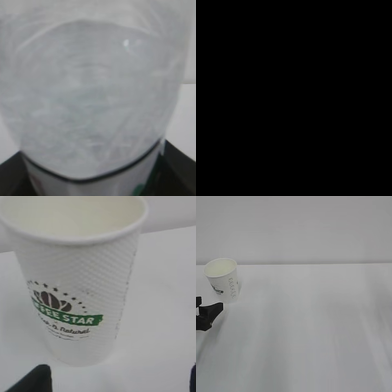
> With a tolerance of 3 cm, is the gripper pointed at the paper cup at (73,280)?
nope
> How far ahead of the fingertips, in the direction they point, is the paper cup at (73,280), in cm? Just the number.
3.4
